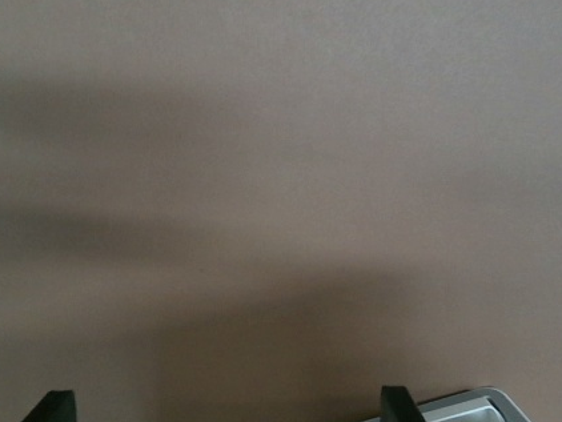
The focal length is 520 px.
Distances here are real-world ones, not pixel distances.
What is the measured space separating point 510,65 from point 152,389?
34.3 cm

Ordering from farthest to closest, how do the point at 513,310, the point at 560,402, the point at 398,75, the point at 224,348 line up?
1. the point at 560,402
2. the point at 513,310
3. the point at 224,348
4. the point at 398,75

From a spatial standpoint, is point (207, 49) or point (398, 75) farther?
point (398, 75)

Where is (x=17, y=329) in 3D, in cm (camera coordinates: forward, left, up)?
(35.3, 18.3, -8.3)

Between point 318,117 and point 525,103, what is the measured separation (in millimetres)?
146

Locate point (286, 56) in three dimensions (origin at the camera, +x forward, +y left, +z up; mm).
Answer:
(327, -4, 98)

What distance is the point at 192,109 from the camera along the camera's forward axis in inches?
12.91

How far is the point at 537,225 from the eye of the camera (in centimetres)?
38.7

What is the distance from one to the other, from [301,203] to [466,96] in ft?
0.437

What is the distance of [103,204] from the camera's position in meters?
0.337

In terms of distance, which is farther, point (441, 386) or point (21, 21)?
point (441, 386)

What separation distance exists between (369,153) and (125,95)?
16.5 cm

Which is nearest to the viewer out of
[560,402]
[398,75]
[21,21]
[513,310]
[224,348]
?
[21,21]

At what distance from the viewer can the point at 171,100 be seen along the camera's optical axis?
324 millimetres

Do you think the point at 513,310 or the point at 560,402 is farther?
the point at 560,402

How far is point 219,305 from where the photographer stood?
370mm

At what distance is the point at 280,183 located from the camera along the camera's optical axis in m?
0.351

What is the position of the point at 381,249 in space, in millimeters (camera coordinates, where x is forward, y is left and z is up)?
(376, -72, -28)

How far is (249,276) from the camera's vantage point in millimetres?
367

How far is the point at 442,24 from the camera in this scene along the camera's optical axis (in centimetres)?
33.6

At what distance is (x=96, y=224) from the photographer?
0.340 m

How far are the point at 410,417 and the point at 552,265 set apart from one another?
320mm

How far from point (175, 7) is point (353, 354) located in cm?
27.7
